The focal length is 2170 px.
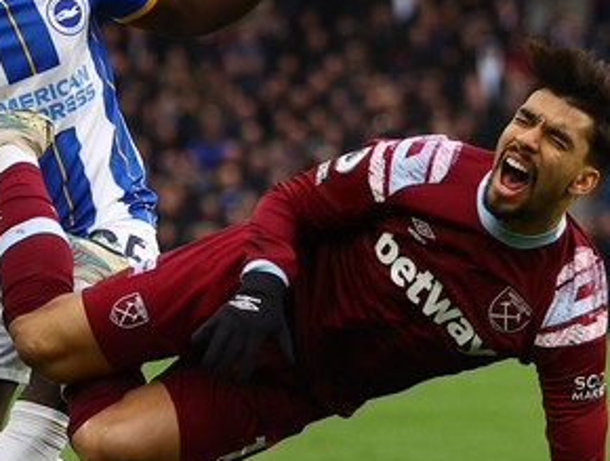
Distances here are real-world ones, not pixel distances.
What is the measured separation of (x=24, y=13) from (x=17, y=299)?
1.08 metres

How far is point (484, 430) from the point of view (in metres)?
14.0

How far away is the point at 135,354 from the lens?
6.84 meters

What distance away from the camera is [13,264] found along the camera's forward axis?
6.90m

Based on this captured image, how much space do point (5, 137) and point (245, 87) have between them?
18.8 metres

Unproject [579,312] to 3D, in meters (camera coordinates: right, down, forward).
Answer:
(0.85, 0.25, 6.71)

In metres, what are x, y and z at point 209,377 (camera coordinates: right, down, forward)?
(-0.30, 0.47, 6.89)

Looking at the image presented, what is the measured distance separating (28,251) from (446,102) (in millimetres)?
19040

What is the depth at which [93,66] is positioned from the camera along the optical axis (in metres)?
7.58

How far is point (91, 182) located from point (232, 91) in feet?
59.1

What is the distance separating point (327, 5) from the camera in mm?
27112

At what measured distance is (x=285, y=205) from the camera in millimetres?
6827

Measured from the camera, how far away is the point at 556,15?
2793 centimetres

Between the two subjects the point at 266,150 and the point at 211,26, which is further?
the point at 266,150

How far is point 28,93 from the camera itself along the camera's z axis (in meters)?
7.36

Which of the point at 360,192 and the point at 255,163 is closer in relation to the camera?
the point at 360,192

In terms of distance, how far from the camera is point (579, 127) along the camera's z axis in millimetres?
6583

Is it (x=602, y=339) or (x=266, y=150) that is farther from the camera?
(x=266, y=150)

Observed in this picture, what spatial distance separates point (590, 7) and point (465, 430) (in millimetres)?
16898

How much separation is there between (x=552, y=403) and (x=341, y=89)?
61.7 feet

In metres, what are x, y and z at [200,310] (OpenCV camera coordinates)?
(-0.33, 0.25, 6.80)
